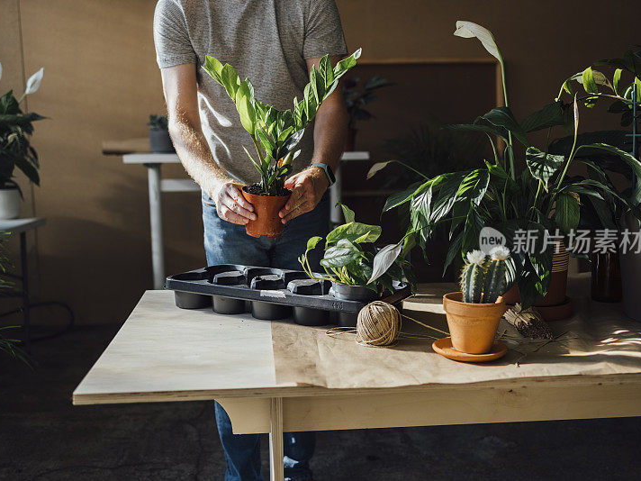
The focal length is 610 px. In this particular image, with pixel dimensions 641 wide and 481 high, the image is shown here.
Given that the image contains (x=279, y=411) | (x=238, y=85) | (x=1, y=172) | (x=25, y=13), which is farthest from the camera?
(x=25, y=13)

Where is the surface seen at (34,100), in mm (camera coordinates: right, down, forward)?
(-1793, -878, 3840)

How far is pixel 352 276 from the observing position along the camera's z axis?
1280 mm

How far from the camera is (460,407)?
1092mm

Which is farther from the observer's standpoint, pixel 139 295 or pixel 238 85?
pixel 139 295

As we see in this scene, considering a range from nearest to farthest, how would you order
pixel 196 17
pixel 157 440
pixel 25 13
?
pixel 196 17
pixel 157 440
pixel 25 13

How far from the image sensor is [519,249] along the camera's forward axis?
4.08 feet

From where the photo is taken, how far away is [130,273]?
4090 mm

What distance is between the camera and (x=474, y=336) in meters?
1.11

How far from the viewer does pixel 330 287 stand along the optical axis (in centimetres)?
137

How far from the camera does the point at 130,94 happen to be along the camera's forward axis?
154 inches

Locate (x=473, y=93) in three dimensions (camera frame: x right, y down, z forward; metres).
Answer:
(1.04, -0.99, 4.14)

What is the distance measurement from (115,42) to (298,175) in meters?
2.88

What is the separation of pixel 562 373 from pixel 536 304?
36 centimetres

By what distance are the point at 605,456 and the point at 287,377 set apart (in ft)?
5.67

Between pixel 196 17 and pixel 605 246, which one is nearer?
pixel 605 246

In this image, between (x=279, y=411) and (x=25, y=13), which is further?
(x=25, y=13)

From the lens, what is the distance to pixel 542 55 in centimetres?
413

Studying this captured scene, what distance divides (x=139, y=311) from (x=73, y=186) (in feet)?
9.22

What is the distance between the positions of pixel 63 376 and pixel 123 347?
212 centimetres

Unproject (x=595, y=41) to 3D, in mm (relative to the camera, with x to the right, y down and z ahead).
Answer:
(1863, -1344, 4158)

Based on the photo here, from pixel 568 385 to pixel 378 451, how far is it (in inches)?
53.8

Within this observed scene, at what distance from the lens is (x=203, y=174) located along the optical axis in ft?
5.19
